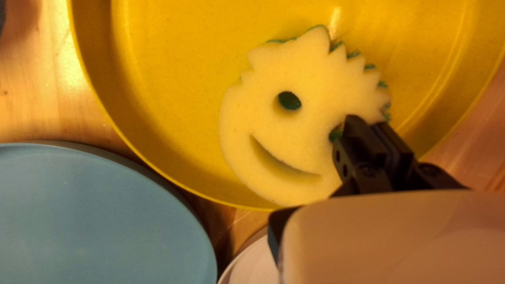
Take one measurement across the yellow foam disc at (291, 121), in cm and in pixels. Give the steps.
Physical size ≈ 9.5 cm
Edge pixels: (248, 188), (342, 44)
Apparent size = √((342 - 248)² + (188 - 44)²) = 172 px
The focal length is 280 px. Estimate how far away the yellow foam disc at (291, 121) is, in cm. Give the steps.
Distance from the camera = focal length · physical size / apparent size = 280 · 9.5 / 172 = 15.5 cm
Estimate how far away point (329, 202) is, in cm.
7.8
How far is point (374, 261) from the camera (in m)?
0.062
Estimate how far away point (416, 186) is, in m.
0.108
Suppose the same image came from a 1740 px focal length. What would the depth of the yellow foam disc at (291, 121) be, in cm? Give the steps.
Distance from the camera = focal length · physical size / apparent size = 1740 · 9.5 / 172 = 96.1 cm
